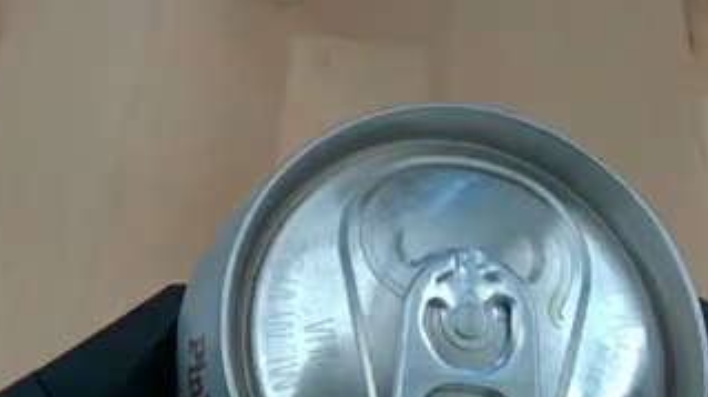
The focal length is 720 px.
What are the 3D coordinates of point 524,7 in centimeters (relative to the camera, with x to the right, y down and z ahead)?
(6.0, -6.8, 25.7)

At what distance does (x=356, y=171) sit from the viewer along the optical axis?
8.6 cm

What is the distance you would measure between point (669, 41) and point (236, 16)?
0.502 feet

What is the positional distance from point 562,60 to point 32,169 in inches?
6.92

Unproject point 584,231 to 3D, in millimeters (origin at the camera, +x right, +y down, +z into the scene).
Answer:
(28, 4, 89)

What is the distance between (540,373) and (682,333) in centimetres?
1.8

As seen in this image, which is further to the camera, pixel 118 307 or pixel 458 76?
pixel 458 76

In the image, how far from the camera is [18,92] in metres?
0.218

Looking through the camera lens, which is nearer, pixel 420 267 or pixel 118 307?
pixel 420 267

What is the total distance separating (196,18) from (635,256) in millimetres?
186

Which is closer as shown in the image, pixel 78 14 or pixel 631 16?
pixel 78 14

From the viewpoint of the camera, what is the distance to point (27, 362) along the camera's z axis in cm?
18.6

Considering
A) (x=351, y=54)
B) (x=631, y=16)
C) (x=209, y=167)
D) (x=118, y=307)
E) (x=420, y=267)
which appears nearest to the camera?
(x=420, y=267)

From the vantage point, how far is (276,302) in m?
0.078

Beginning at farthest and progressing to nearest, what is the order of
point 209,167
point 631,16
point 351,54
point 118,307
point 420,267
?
1. point 631,16
2. point 351,54
3. point 209,167
4. point 118,307
5. point 420,267

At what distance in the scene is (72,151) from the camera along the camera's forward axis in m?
0.212

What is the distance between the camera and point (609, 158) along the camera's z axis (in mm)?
234

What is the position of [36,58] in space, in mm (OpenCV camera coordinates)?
(-101, -44, 224)

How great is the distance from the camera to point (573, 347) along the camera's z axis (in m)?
0.082

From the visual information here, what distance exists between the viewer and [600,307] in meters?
0.085

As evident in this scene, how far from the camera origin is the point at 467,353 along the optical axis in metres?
0.079

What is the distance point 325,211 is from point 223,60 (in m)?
0.161
